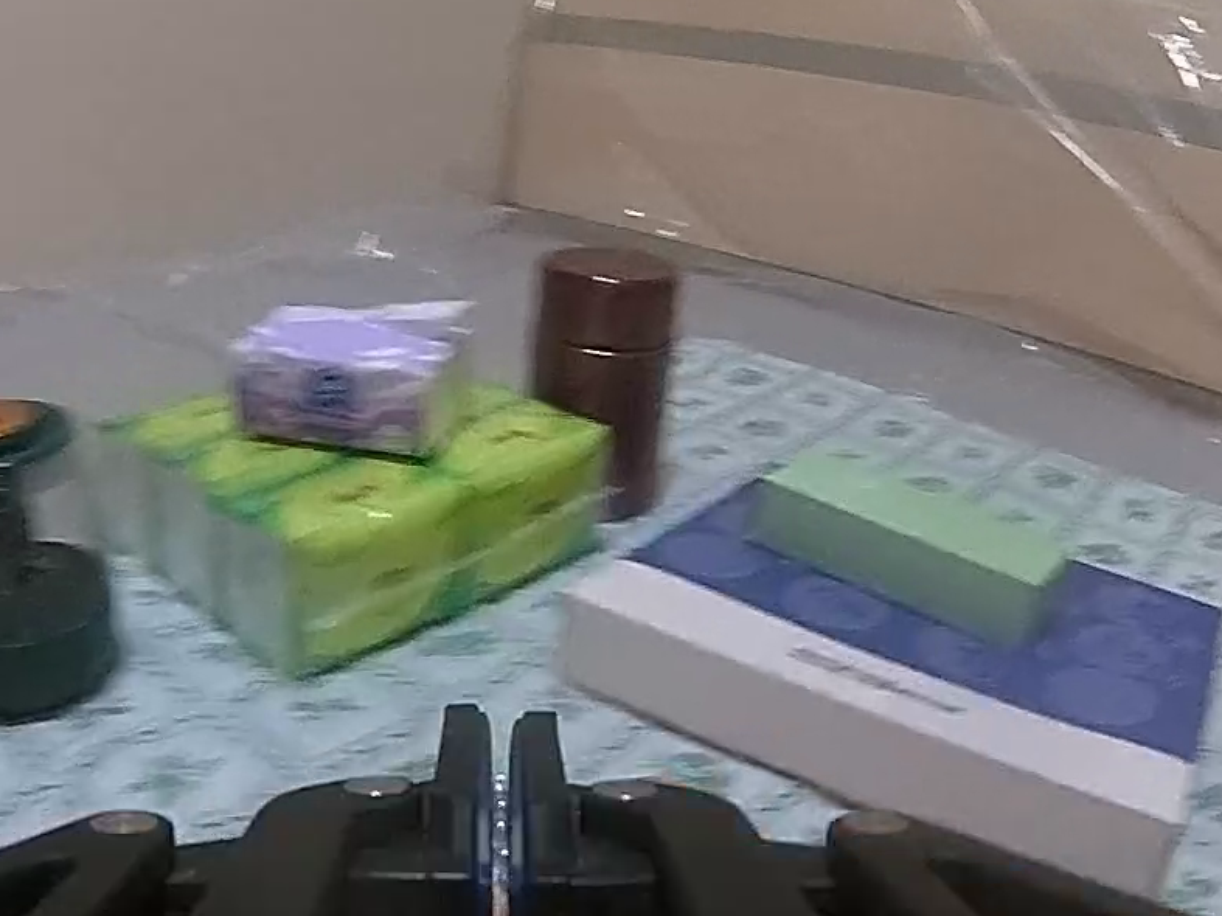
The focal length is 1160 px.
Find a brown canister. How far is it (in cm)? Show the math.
Position in the image: (601, 339)
Endpoints: (530, 376), (665, 388)
Size in the image = √((665 - 530)² + (388 - 376)²) = 136 px
Actual size ≈ 9.9 cm
Depth = focal length × actual size / size in the image = 1160 × 9.9 / 136 = 84.4 cm
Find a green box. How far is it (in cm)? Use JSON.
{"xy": [929, 550], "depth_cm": 61.6}
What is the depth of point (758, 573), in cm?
66.1
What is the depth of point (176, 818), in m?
0.51
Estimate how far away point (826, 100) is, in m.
1.50
